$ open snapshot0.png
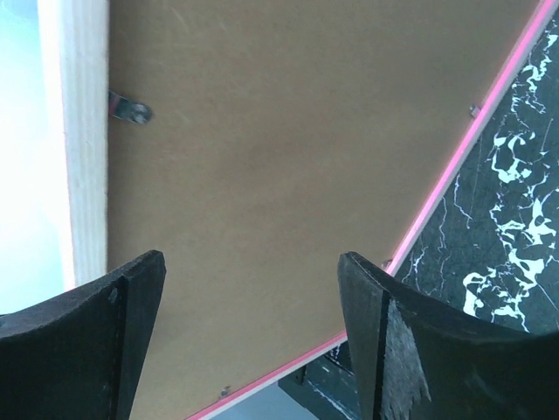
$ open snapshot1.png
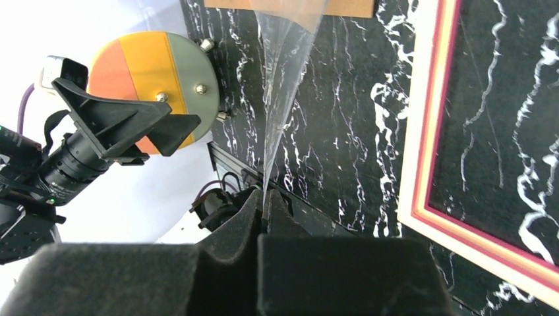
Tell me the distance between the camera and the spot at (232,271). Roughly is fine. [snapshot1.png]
About 5 cm.

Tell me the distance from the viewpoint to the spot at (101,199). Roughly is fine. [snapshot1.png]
Roughly 73 cm from the viewpoint.

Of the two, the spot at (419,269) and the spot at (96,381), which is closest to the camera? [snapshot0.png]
The spot at (96,381) is closer to the camera.

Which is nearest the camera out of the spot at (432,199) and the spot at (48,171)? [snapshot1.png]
Closer: the spot at (432,199)

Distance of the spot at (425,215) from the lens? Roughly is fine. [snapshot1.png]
I'd estimate 28 cm.

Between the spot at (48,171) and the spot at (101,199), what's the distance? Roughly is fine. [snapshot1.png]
Roughly 44 cm.

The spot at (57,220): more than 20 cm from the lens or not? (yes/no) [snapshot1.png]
Yes.

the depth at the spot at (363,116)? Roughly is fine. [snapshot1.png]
Roughly 32 cm.

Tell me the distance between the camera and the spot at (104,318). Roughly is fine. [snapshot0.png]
Close to 9 cm.

